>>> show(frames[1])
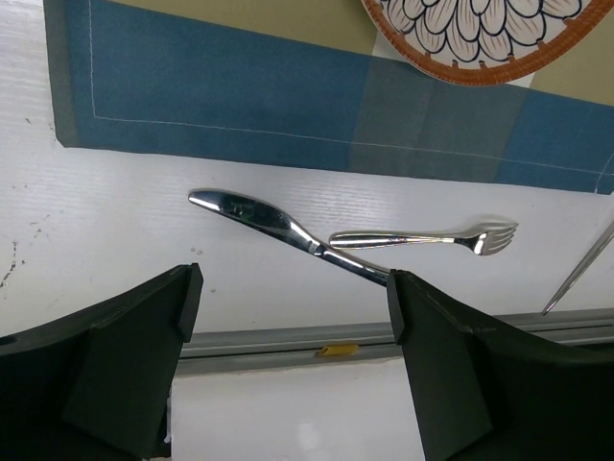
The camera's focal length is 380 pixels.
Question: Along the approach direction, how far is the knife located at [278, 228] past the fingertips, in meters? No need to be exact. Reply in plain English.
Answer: Roughly 0.11 meters ahead of the tips.

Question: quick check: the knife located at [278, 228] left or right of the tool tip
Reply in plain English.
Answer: Left.

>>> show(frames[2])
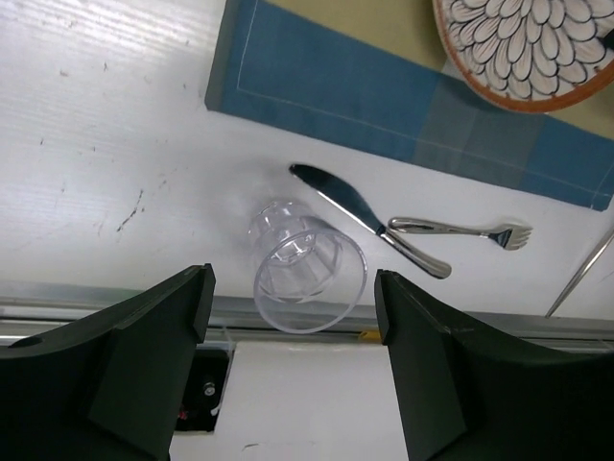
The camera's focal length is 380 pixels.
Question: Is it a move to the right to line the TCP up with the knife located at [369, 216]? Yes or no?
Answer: yes

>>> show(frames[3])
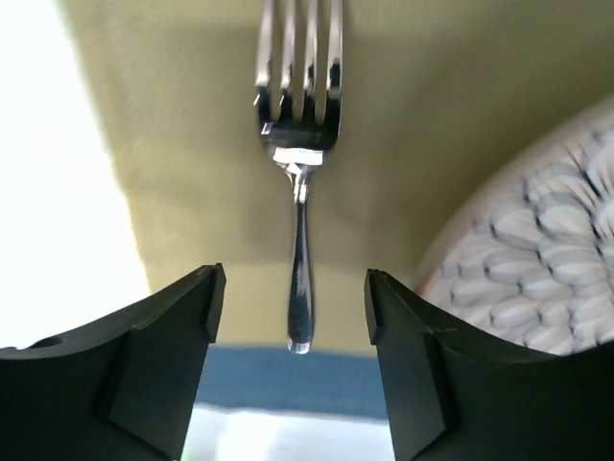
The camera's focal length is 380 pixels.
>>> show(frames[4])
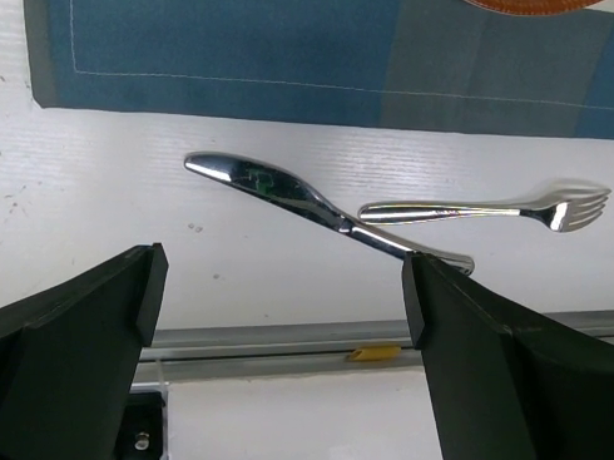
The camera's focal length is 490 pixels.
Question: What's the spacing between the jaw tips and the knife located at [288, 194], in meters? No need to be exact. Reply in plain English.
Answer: About 0.16 meters from the knife located at [288, 194].

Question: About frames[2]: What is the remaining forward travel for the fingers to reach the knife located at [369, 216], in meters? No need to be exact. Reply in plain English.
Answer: Estimated 0.16 meters.

